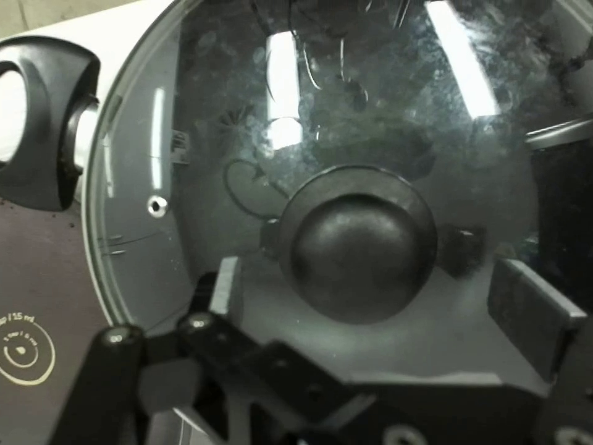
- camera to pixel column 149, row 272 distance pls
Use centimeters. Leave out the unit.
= 21.4
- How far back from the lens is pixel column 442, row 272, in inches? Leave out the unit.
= 7.3
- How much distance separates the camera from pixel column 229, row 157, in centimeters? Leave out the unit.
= 18.6
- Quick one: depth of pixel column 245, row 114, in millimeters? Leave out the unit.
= 181
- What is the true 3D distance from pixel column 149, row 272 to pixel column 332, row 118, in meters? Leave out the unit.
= 0.112
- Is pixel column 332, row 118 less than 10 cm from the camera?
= No
